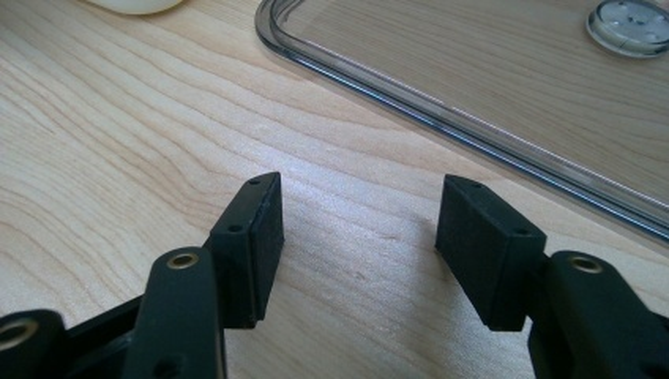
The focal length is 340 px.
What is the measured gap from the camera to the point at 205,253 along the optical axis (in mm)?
63

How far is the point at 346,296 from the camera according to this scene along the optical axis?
9.9cm

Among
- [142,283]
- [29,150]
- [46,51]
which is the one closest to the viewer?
[142,283]

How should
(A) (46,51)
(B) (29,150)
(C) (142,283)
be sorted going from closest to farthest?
(C) (142,283), (B) (29,150), (A) (46,51)

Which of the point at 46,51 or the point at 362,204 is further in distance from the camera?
the point at 46,51

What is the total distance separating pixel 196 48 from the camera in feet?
0.50

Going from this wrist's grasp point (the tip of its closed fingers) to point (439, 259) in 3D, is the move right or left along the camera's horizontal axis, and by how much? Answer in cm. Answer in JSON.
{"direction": "right", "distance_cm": 2.3}

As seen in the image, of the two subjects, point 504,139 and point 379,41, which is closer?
point 504,139

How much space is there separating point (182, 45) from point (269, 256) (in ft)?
0.40

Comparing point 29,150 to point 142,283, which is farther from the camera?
point 29,150

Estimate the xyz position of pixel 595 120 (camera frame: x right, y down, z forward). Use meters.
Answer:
(0.101, -0.026, 0.131)

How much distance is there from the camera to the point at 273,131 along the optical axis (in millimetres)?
128

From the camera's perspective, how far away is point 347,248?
0.11 metres

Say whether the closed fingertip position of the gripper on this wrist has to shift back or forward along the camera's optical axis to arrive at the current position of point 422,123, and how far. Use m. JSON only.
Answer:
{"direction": "forward", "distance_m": 0.018}

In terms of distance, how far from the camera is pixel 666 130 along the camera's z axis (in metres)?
0.13

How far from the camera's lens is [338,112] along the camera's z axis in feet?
0.44

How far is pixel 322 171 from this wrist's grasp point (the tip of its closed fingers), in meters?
0.02

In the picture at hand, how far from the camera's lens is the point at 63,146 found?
0.409 ft

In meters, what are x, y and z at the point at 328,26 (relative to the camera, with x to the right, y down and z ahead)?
(-0.002, -0.076, 0.159)

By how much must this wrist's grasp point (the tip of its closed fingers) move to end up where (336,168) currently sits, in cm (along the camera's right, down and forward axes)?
(-0.8, -1.4, 0.8)

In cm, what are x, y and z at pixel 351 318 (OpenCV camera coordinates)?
(0.5, 3.6, 9.6)

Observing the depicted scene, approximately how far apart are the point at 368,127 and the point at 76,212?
4.08 inches

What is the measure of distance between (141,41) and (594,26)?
0.20m

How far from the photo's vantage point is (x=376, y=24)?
160 millimetres

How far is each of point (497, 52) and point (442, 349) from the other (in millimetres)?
126

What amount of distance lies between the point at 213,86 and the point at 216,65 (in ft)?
0.04

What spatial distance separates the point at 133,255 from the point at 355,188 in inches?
2.86
